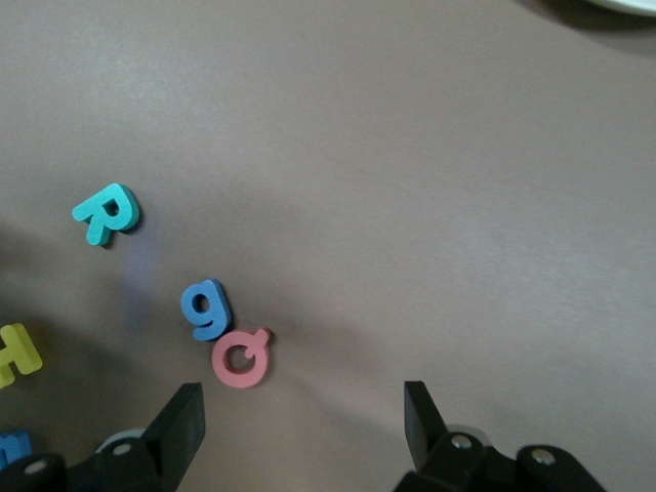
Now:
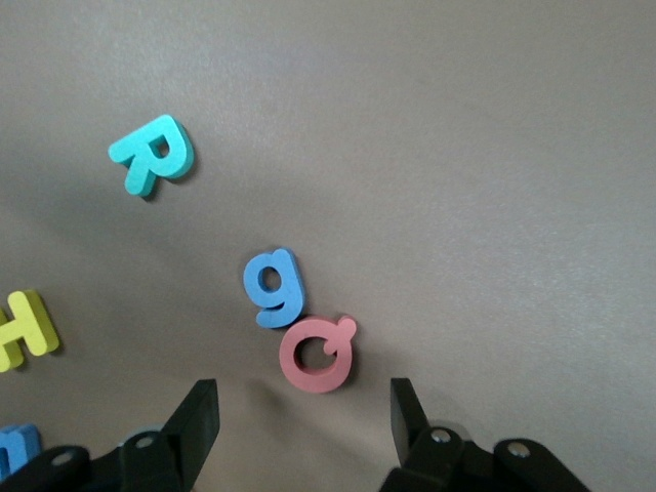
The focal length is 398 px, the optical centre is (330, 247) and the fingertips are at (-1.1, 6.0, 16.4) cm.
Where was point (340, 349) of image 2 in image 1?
[258, 353]
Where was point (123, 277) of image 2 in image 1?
[90, 308]
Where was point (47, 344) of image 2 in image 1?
[33, 365]
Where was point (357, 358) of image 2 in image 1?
[272, 357]
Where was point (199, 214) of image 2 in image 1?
[146, 256]
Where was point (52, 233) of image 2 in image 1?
[32, 277]
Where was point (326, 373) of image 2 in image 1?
[249, 372]
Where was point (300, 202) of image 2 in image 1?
[222, 242]
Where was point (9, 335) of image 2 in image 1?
[2, 360]
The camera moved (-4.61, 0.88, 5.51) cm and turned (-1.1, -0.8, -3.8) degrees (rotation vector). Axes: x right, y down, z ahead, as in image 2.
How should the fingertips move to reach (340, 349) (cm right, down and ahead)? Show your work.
Same point in image 1: (258, 353)
Lens distortion: small
With the camera's turn undone = (258, 353) rotated by (1.1, 0.8, 3.8) degrees = (257, 340)
Disparity in x = 257 - 340 = -83 px
Pixels from centre = 257 - 330 = -73 px
Depth = (focal length * move right - pixels from centre * move ahead) / disparity = (398 * (-4.61) - (-73) * 5.51) / (-83) = (-1834.78 - (-402.23)) / (-83) = -1432.55 / (-83) = 17.3 cm
Right of the camera = (x - centre x) * depth / focal length = (340 - 330) * 17.3 / 398 = 0.4 cm
Down from the camera = (y - centre y) * depth / focal length = (349 - 247) * 17.3 / 398 = 4.4 cm
Offset = (right, down, depth) - fingertips = (0.4, 4.4, 17.3) - (-1.1, 6.0, 16.4) = (1.5, -1.6, 0.9) cm
If I closed now, would that point be between the fingertips? maybe
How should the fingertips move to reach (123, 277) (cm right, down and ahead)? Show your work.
Same point in image 1: (90, 308)
Lens distortion: small
With the camera's turn undone = (90, 308) rotated by (1.1, 0.8, 3.8) degrees = (95, 284)
Disparity in x = 95 - 123 = -28 px
Pixels from centre = 95 - 330 = -235 px
Depth = (focal length * move right - pixels from centre * move ahead) / disparity = (398 * (-4.61) - (-235) * 5.51) / (-28) = (-1834.78 - (-1294.85)) / (-28) = -539.93 / (-28) = 19.3 cm
Right of the camera = (x - centre x) * depth / focal length = (123 - 330) * 19.3 / 398 = -10.0 cm
Down from the camera = (y - centre y) * depth / focal length = (277 - 247) * 19.3 / 398 = 1.5 cm
Offset = (right, down, depth) - fingertips = (-10.0, 1.5, 19.3) - (-1.1, 6.0, 16.4) = (-8.9, -4.5, 2.9) cm
If I closed now, would that point be between the fingertips? no
